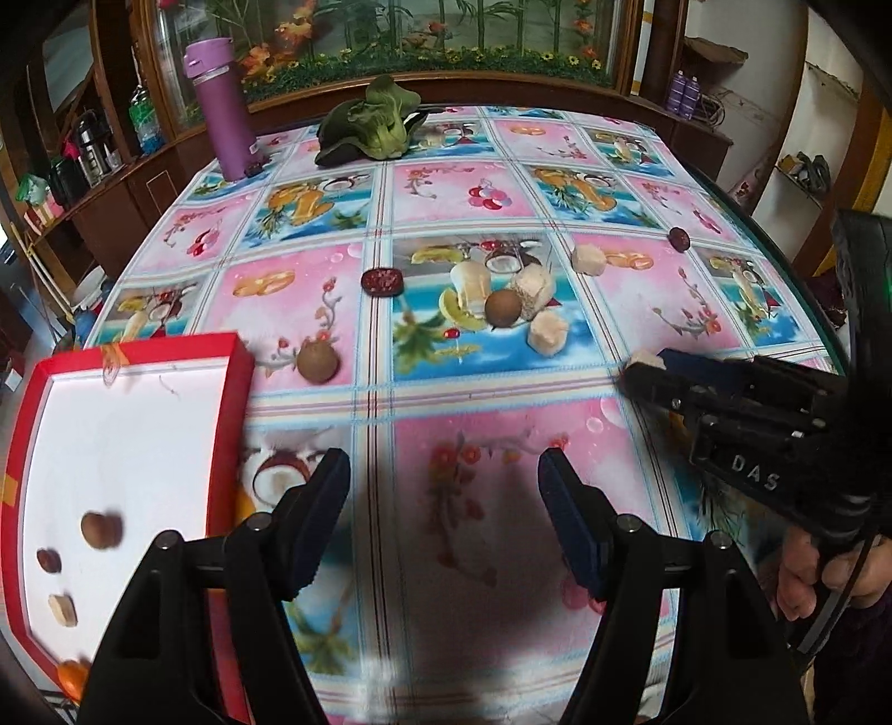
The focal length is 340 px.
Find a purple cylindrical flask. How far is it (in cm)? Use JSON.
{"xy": [233, 139], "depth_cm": 31.3}
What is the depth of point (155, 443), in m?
0.15
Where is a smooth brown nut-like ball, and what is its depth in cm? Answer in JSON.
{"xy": [503, 305], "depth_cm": 19.0}
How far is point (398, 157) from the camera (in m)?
0.35
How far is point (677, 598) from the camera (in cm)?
10.9
